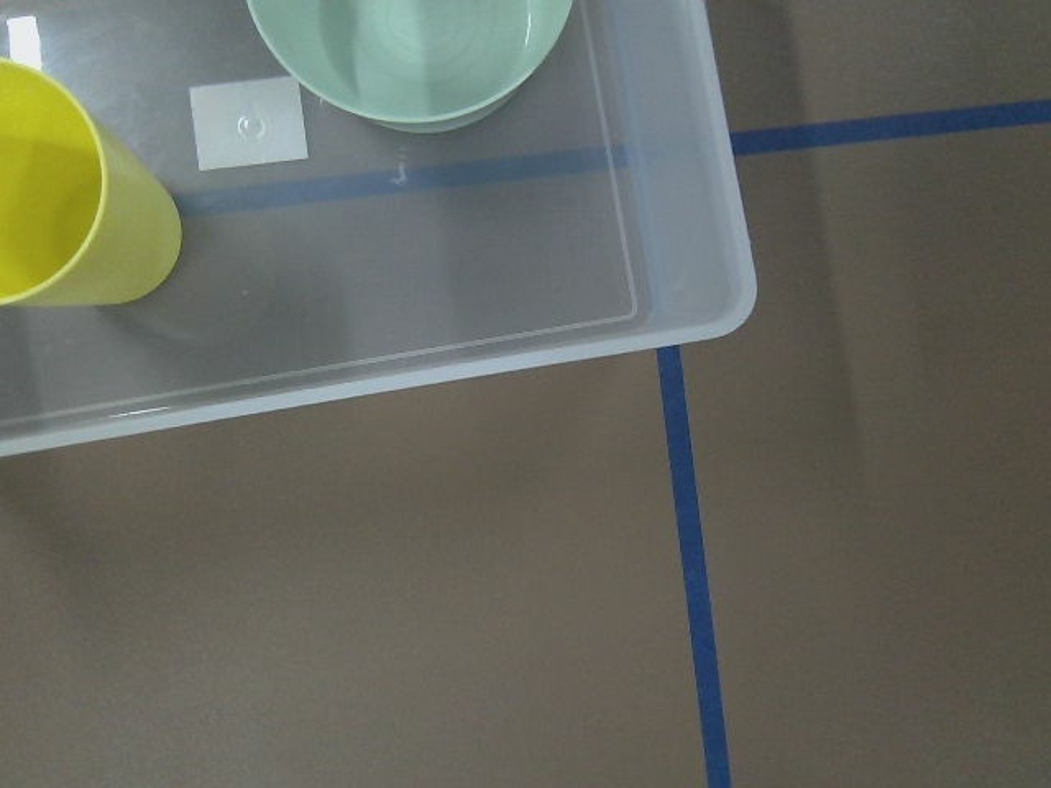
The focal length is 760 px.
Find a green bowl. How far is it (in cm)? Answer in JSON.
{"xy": [406, 64], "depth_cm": 31.2}
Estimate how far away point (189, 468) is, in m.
0.312
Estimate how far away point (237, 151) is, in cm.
31.2
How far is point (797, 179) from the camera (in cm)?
31.8
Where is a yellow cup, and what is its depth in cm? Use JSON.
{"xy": [107, 253], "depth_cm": 24.7}
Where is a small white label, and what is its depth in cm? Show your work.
Location: (247, 122)
Edge pixels: (195, 129), (303, 117)
Size in the image = √((303 − 195)² + (129 − 117)²) = 109 px
True size ≈ 4.4 cm
Distance from the camera = focal length × true size ÷ size in the image = 760 × 4.4 ÷ 109 = 30.7 cm
